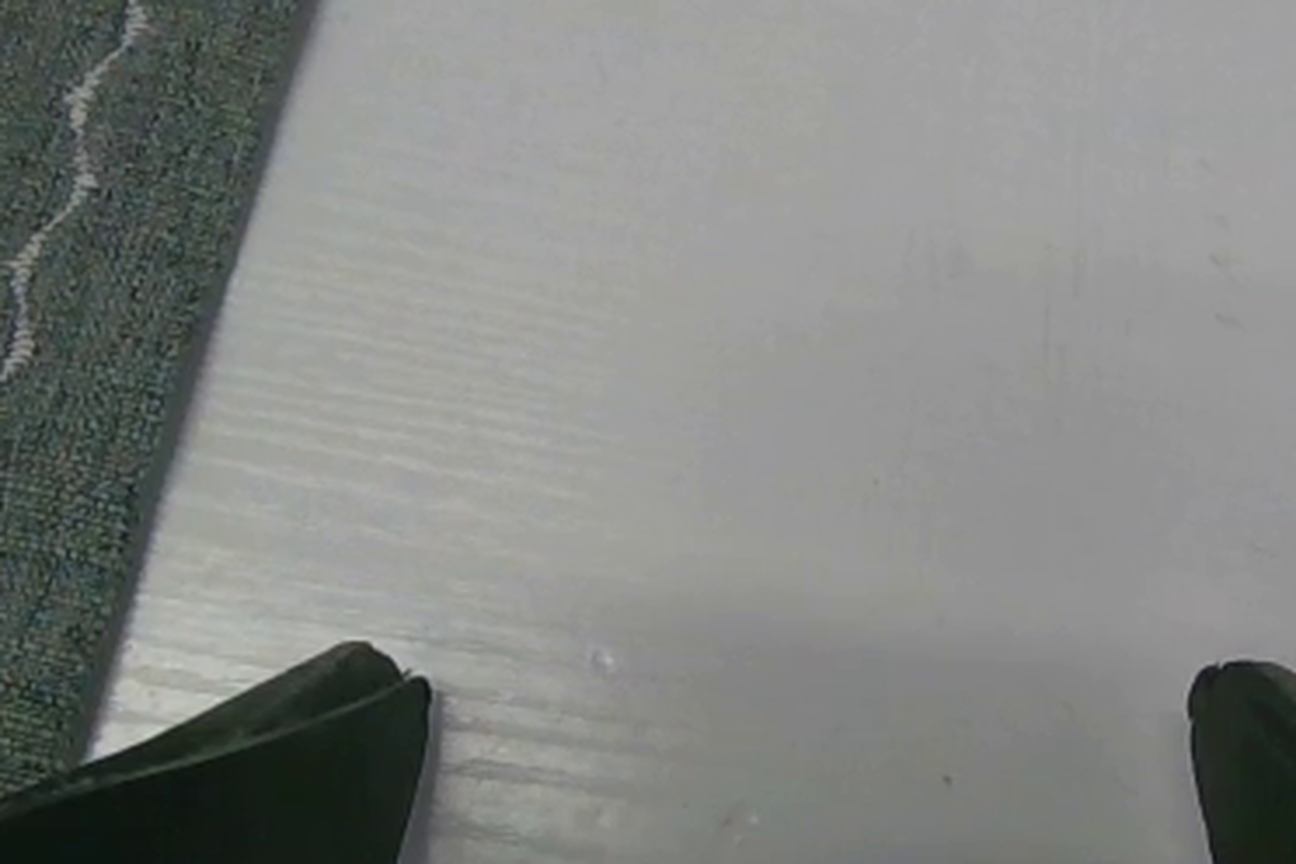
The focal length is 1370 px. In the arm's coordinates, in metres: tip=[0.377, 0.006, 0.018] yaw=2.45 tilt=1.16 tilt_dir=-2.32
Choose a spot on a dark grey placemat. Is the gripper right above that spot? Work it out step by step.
Dark grey placemat: pixel (15, 5)
Going straight down, the gripper lands at: (791, 703)
Offset right in the picture ≈ -0.099 m
Offset up in the picture ≈ 0.085 m
Picture right, in the arm's axes = (cos(yaw), sin(yaw)) = (cos(2.45), sin(2.45)) = (-0.770, 0.638)
Picture up, in the arm's axes = (-sin(yaw), cos(yaw)) = (-0.638, -0.770)
Move = offset right × picture right + offset up × picture up = -0.099 × (-0.770, 0.638) + 0.085 × (-0.638, -0.770) = (0.022, -0.129) m
Target = tip + move = (0.377, 0.006) + (0.022, -0.129) = (0.399, -0.123) m
Distance to move = √(0.022² + (-0.129)²) = 0.131 m
Lined up (within 0.02 m)? 0.131 ≥ 0.02, so no
